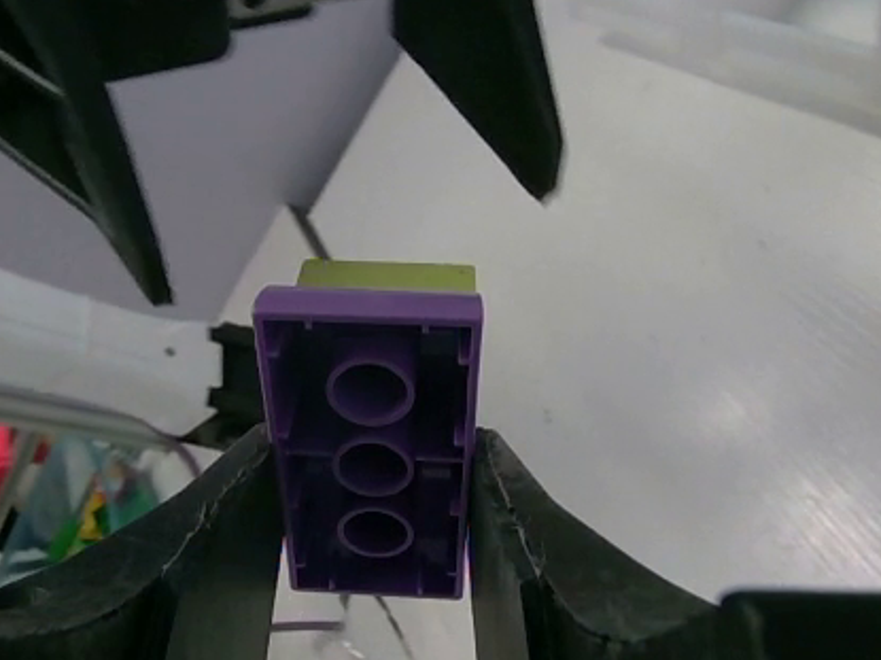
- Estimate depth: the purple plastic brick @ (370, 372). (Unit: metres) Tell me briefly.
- The depth of the purple plastic brick @ (370, 372) is 0.129 m.
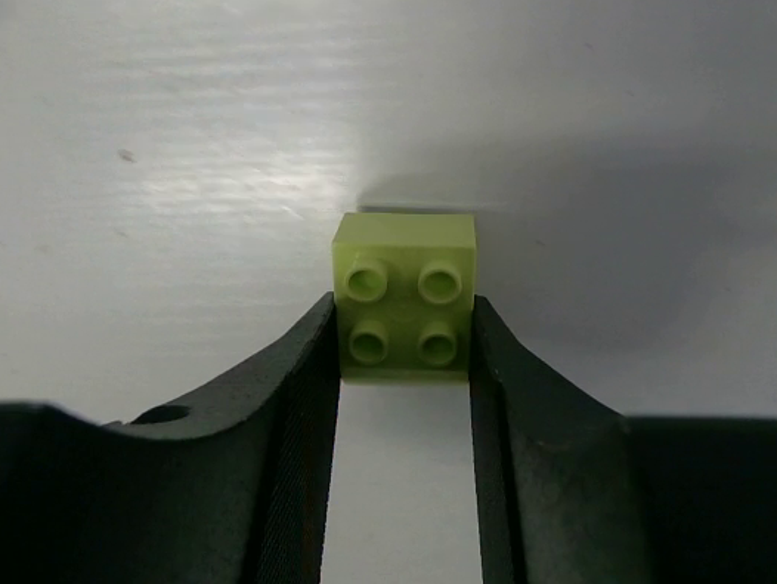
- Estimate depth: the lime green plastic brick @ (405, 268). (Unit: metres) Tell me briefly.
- The depth of the lime green plastic brick @ (405, 268) is 0.130 m.
